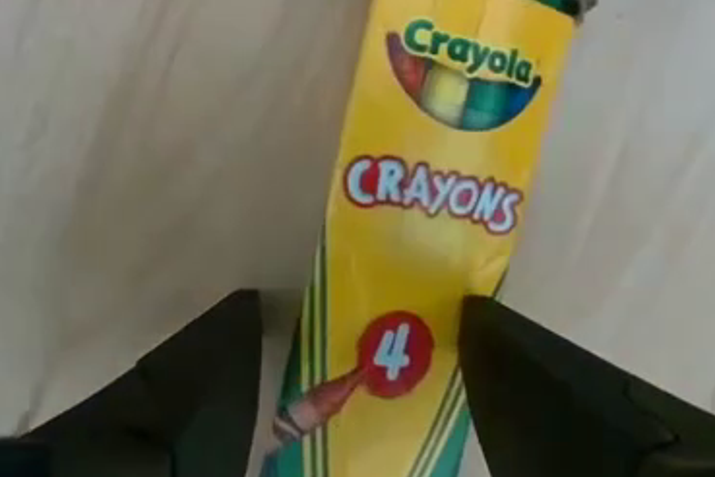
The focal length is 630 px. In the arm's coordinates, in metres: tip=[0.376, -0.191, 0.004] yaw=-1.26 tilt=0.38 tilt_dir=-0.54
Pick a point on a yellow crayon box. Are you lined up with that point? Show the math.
Yellow crayon box: at (419, 241)
Spot straight below the gripper: (355, 325)
Offset right in the picture ≈ 0.007 m
Offset up in the picture ≈ 0.016 m
Picture right, in the arm's axes = (cos(yaw), sin(yaw)) = (cos(-1.26), sin(-1.26)) = (0.306, -0.952)
Picture up, in the arm's axes = (-sin(yaw), cos(yaw)) = (0.952, 0.306)
Move = offset right × picture right + offset up × picture up = 0.007 × (0.306, -0.952) + 0.016 × (0.952, 0.306) = (0.017, -0.002) m
Goal = tip + move = (0.376, -0.191) + (0.017, -0.002) = (0.393, -0.193) m
Distance to move = √(0.017² + (-0.002)²) = 0.017 m
Lined up (within 0.02 m)? 0.017 < 0.02, so yes
